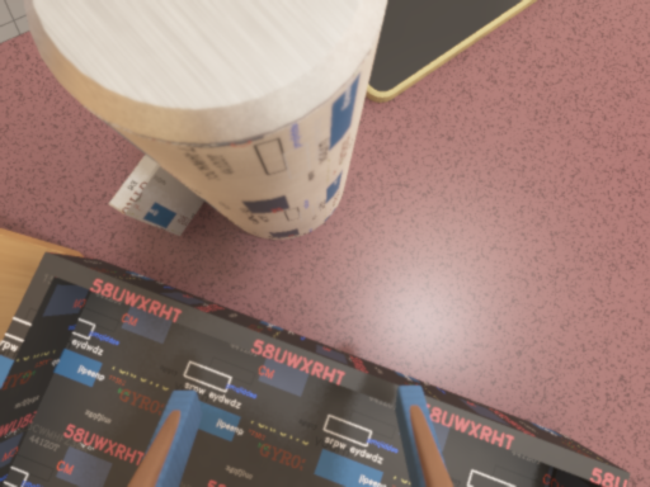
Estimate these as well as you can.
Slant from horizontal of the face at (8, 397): 90°
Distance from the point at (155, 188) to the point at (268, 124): 3.6 in
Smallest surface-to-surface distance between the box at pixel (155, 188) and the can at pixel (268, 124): 0.2 in
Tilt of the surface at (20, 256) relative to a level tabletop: 76°
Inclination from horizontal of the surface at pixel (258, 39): 0°
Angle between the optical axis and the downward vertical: 8°
